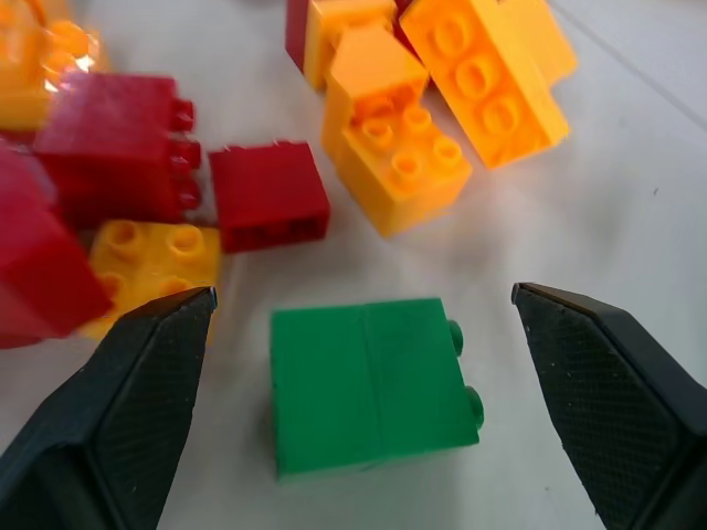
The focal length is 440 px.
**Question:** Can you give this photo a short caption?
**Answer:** Gripper poised over colourful toy bricks

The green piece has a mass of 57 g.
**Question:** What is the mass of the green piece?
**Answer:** The green piece has a mass of 57 g.

**Question:** Tell me how far into the scene pixel (370, 78) sits, measured from the camera.
**Answer:** Looks like 5.3in.

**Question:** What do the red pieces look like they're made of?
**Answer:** Shiny plastic

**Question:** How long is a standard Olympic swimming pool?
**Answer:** A standard Olympic swimming pool is 50 metres long.

**Question:** depth of pixel (376, 149)
**Answer:** Depth: 5.4in.

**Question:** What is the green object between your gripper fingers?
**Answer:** A toy building block

